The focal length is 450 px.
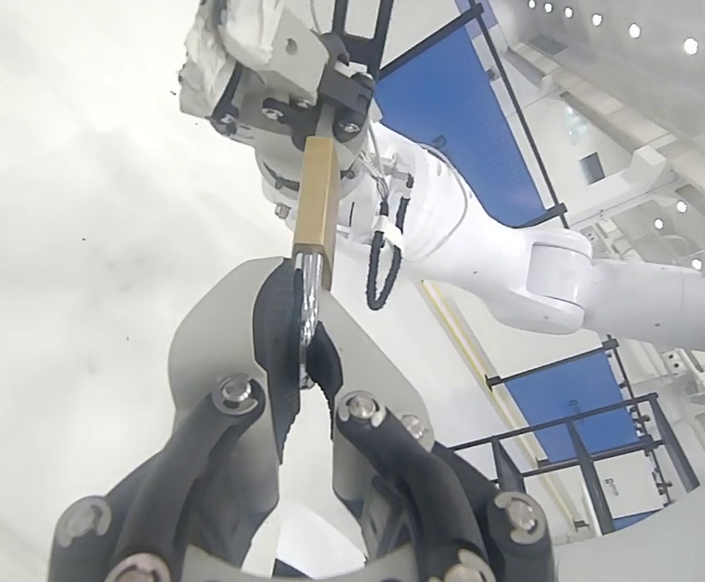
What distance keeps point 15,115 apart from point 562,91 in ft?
22.13

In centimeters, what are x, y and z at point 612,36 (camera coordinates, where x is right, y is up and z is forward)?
(323.6, 316.9, 563.6)

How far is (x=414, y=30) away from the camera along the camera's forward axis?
2.84 m

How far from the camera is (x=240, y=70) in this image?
0.16 metres

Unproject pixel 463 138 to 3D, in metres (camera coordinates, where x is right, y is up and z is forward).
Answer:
(0.784, 1.076, 3.198)

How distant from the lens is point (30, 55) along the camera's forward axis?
29.9cm

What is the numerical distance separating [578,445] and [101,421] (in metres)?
2.24

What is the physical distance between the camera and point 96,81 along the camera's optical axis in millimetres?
355

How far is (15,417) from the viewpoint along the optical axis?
206 millimetres

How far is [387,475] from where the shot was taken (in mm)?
83

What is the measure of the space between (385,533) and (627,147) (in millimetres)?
6594

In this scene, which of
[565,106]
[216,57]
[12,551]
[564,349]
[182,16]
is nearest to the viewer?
[216,57]

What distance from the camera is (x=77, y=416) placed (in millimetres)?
236

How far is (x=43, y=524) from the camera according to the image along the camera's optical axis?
7.88 inches

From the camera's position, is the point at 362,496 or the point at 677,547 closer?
the point at 362,496

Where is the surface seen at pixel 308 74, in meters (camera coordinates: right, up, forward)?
(-0.016, 0.081, 0.166)

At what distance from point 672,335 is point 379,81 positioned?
2.98 metres

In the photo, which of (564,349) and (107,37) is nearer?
(107,37)

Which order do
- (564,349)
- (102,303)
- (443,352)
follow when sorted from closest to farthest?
(102,303), (443,352), (564,349)

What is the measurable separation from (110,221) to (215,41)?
8.57 inches

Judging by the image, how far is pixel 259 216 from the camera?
527 mm

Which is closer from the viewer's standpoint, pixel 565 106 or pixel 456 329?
pixel 456 329

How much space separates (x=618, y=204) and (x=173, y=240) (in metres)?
6.12
